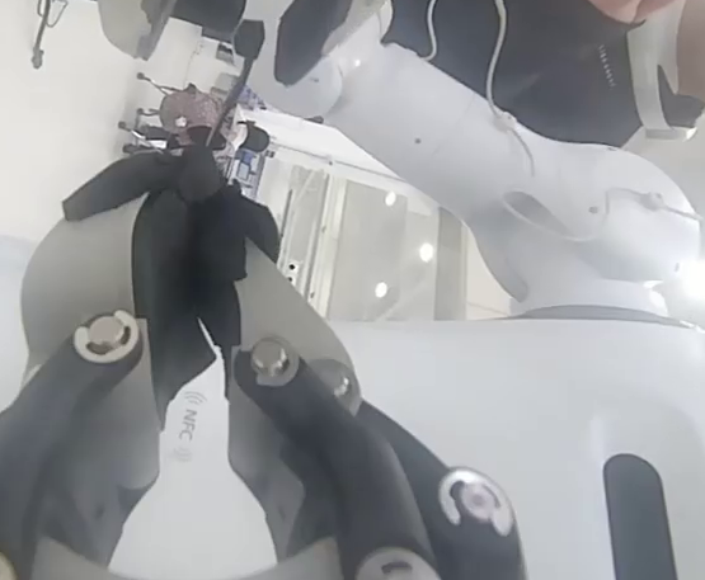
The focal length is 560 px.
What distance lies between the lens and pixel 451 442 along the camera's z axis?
350mm

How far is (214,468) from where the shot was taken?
0.303m

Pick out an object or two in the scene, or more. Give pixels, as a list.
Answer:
- thin black zip tie (235, 86)

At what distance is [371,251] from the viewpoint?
17.671 ft

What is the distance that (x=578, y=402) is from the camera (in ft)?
1.201

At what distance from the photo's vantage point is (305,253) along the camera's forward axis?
208.15 inches

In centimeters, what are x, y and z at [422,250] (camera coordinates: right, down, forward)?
(53.1, -41.3, 545.2)

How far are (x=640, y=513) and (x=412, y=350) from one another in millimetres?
128

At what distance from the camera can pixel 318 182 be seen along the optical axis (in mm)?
5206

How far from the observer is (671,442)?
35.4 cm

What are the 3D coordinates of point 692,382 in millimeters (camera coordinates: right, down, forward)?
(171, 43, 377)

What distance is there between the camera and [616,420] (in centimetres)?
36.0
